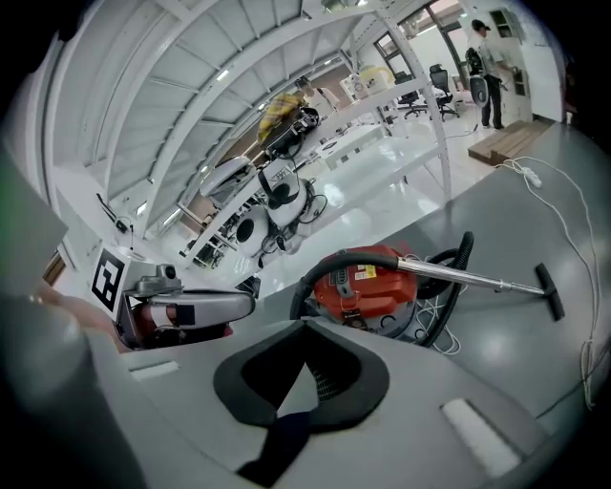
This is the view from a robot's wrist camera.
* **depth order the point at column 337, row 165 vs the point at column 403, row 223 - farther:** the point at column 337, row 165
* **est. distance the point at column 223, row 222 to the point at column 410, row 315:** 930 mm
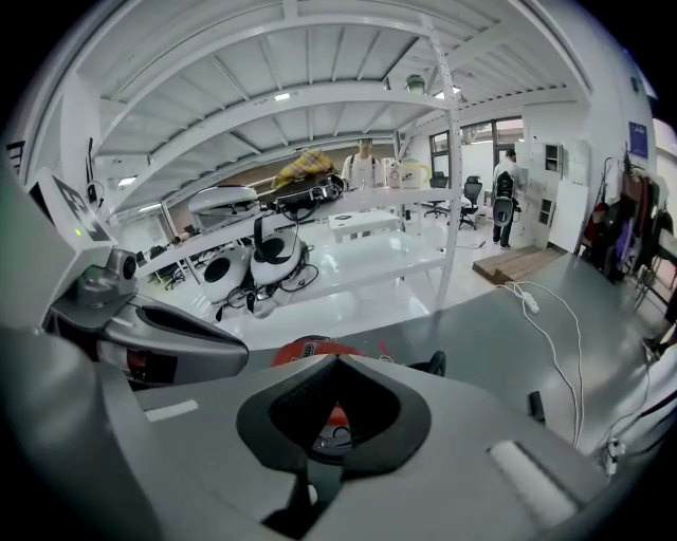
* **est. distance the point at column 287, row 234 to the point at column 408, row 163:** 793 mm
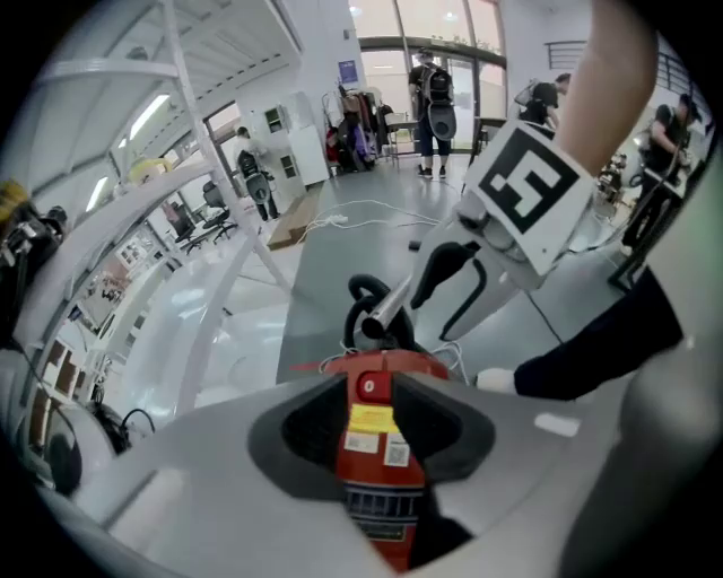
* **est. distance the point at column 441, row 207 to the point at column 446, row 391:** 1586 mm
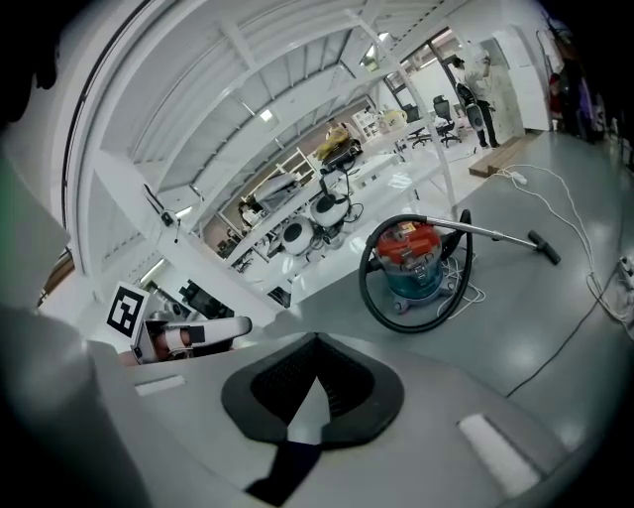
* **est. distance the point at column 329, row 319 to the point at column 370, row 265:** 598 mm
